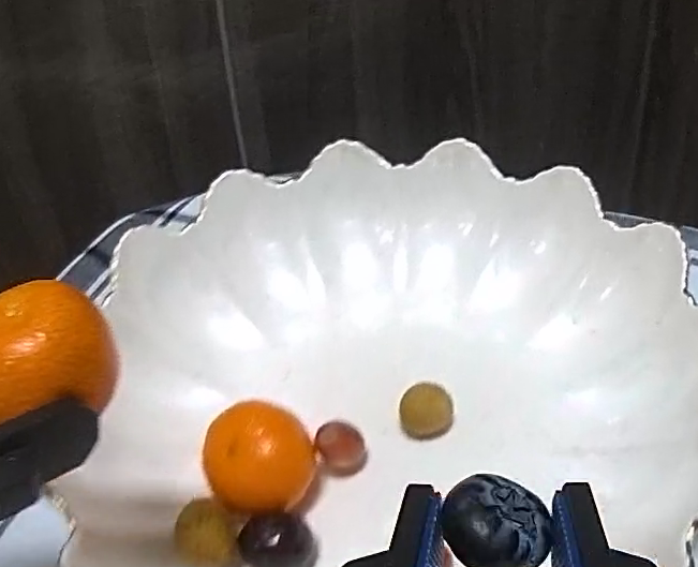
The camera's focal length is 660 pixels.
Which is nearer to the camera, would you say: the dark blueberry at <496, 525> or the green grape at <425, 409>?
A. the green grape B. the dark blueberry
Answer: B
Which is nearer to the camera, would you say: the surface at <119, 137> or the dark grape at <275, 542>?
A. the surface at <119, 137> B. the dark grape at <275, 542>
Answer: B
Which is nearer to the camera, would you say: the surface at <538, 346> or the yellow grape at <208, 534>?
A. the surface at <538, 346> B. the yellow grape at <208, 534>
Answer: B
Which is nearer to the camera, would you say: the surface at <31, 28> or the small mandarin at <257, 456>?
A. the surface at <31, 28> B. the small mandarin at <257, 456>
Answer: B
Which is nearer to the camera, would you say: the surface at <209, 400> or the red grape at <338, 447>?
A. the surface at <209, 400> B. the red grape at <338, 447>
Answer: B
